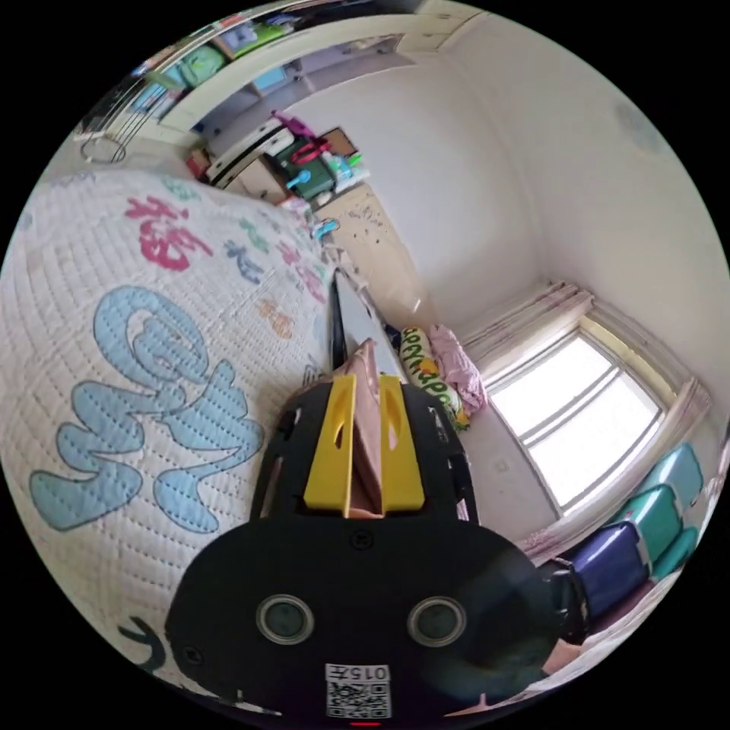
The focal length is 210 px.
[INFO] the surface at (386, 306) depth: 2.5 m
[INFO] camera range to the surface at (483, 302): 2.7 m
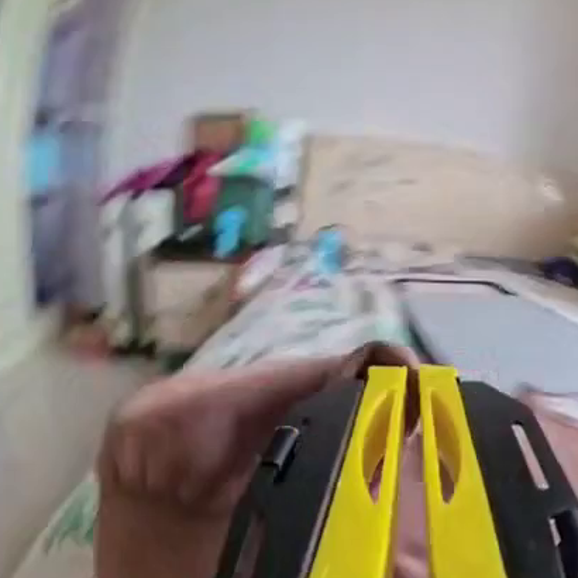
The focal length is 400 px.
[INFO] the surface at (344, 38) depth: 2.2 m
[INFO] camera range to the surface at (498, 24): 2.0 m
